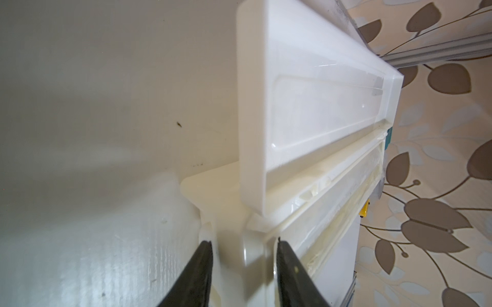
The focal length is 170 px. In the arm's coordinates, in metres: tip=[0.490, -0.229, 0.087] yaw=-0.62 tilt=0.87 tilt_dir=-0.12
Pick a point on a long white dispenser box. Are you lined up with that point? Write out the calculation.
Long white dispenser box: pixel (319, 106)
Spot straight below the gripper: (245, 249)
Error right in the image ~ 0.044 m
Error up in the image ~ 0.076 m
Image right, in the arm's axes = (cos(yaw), sin(yaw)) = (cos(-0.62), sin(-0.62)) = (0.814, -0.581)
Image up, in the arm's axes = (-sin(yaw), cos(yaw)) = (0.581, 0.814)
Move = error right * image right + error up * image up = 0.044 * (0.814, -0.581) + 0.076 * (0.581, 0.814) = (0.080, 0.036) m
New position = tip + move = (0.490, -0.229) + (0.080, 0.036) = (0.570, -0.193) m
Length of the move = sqrt(0.080**2 + 0.036**2) = 0.088 m
Lined up (within 0.02 m)? 0.088 >= 0.02, so no
